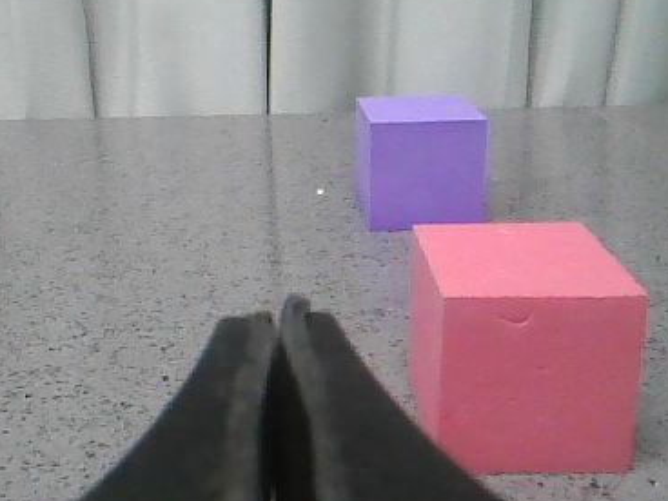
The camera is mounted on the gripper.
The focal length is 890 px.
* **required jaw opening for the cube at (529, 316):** 0.075 meters.
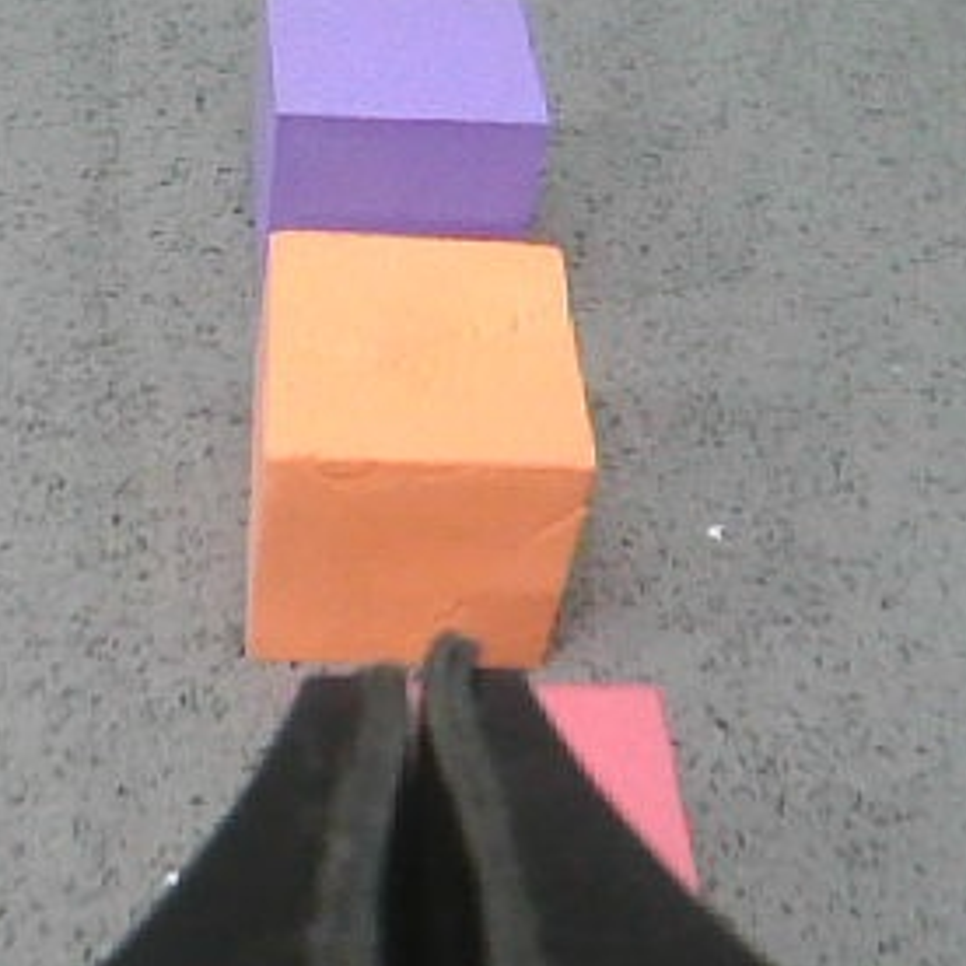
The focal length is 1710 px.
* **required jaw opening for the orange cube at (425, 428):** 0.060 meters.
